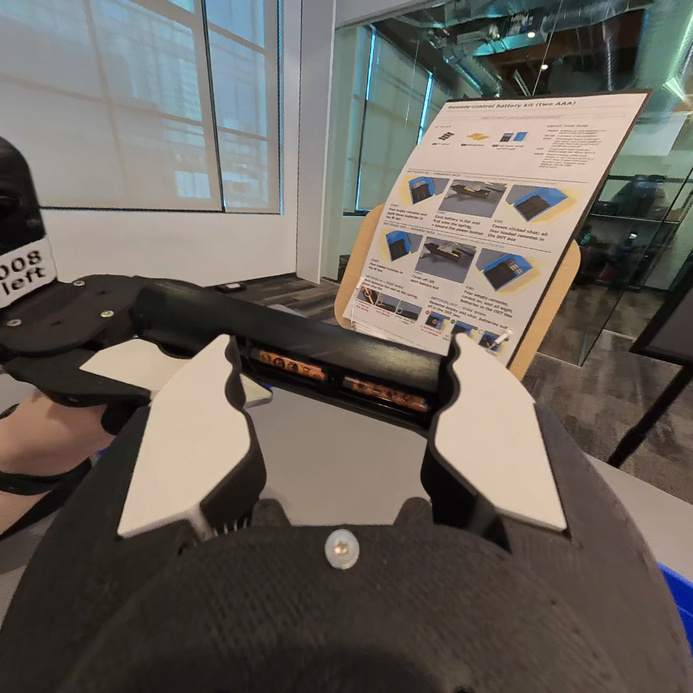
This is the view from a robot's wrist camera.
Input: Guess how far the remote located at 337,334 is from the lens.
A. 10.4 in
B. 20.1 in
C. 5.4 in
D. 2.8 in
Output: C
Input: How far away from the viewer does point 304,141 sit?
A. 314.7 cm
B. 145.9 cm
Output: A
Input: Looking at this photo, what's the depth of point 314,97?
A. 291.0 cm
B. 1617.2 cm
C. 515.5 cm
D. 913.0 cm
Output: A
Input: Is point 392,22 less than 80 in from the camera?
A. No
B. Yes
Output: A
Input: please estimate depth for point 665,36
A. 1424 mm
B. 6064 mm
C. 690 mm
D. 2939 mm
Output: D
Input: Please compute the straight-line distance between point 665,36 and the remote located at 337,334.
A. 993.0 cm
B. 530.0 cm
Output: B
